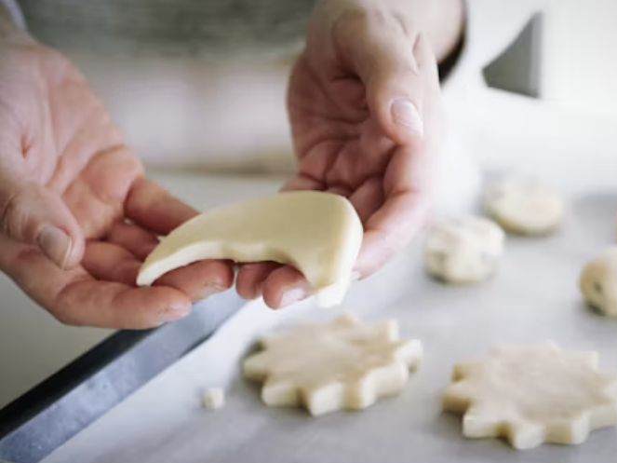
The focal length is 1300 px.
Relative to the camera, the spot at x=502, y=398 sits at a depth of 62 centimeters.
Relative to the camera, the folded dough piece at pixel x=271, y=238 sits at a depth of 54 centimeters.
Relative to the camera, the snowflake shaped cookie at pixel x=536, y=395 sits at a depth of 63 centimeters.
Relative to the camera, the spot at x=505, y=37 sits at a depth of 68 centimeters.
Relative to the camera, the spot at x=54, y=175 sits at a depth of 62 centimeters.
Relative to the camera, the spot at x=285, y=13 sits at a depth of 72 centimeters.
